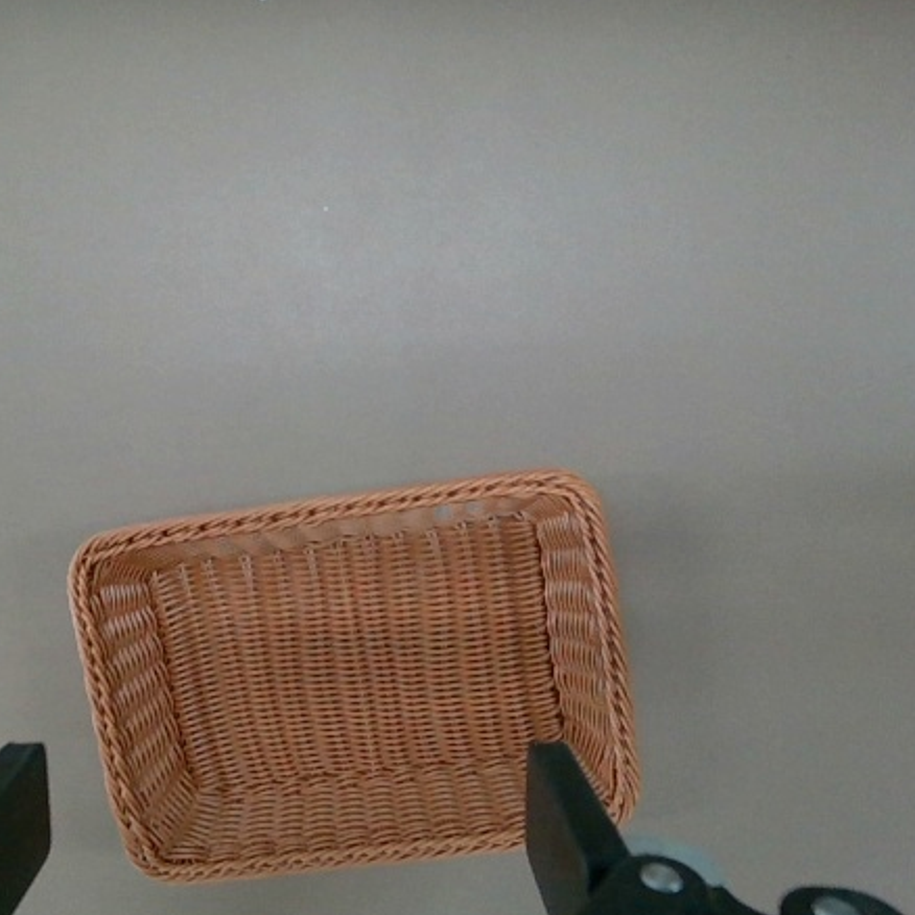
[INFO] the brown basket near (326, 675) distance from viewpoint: 22.5 inches
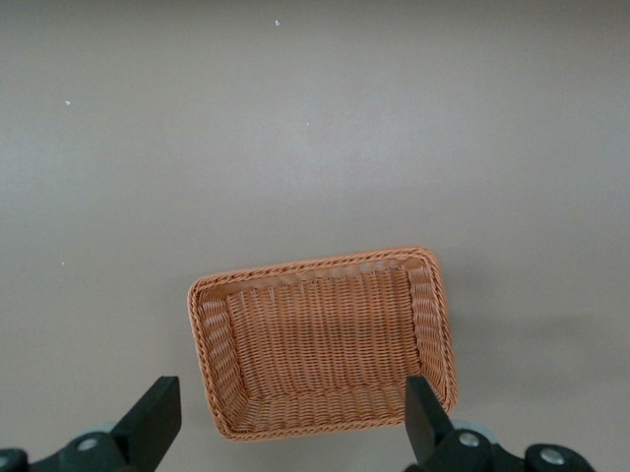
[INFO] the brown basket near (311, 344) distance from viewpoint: 22.5 inches
